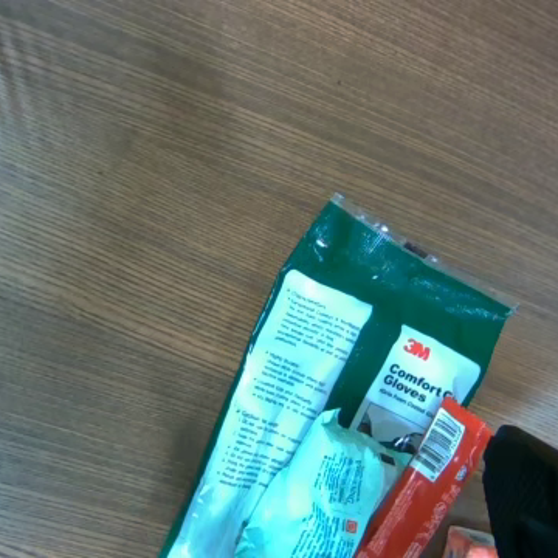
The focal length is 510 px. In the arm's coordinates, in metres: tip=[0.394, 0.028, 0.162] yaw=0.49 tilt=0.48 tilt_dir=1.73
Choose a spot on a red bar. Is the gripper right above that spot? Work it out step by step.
Red bar: at (423, 465)
Spot straight below the gripper: (166, 342)
Gap right in the image ≈ 0.120 m
Gap up in the image ≈ -0.055 m
Image right, in the arm's axes = (cos(yaw), sin(yaw)) = (cos(0.49), sin(0.49)) = (0.882, 0.471)
Image up, in the arm's axes = (-sin(yaw), cos(yaw)) = (-0.471, 0.882)
Move = gap right × image right + gap up × image up = 0.120 × (0.882, 0.471) + (-0.055) × (-0.471, 0.882) = (0.132, 0.008) m
Goal = tip + move = (0.394, 0.028) + (0.132, 0.008) = (0.526, 0.036) m
Distance to move = √(0.132² + 0.008²) = 0.132 m
Lined up (within 0.02 m)? 0.132 ≥ 0.02, so no
